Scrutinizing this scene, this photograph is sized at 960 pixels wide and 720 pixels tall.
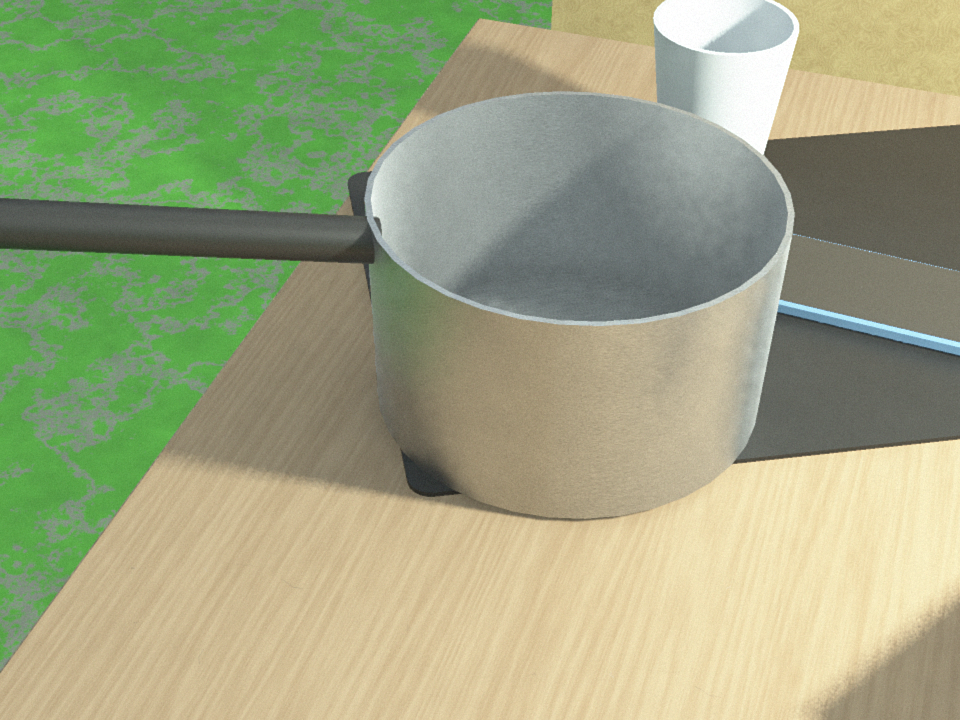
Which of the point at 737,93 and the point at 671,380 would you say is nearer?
the point at 671,380

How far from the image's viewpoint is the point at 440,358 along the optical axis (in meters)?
0.71

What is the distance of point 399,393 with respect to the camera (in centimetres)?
75.0

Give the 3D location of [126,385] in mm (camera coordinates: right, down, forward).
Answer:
(-415, 30, 1864)

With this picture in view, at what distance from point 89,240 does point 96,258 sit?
142.0cm

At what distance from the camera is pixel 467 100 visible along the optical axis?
41.31 inches

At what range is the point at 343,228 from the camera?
28.26 inches

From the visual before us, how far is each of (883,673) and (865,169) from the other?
406mm

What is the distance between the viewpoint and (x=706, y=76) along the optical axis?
35.05 inches

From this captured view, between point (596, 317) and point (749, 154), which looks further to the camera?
point (596, 317)

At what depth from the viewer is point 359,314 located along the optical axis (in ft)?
2.83

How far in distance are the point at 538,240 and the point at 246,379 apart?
17.8cm

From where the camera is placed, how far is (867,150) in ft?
3.28

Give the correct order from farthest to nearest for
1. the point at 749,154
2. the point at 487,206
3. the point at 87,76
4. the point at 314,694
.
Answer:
the point at 87,76 > the point at 487,206 > the point at 749,154 > the point at 314,694

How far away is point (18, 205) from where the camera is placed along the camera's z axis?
679 mm

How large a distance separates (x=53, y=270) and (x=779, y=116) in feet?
4.11

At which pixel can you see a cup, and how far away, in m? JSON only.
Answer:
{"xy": [719, 76], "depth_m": 0.888}

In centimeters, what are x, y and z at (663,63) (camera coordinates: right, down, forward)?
(10.5, -17.0, 90.9)
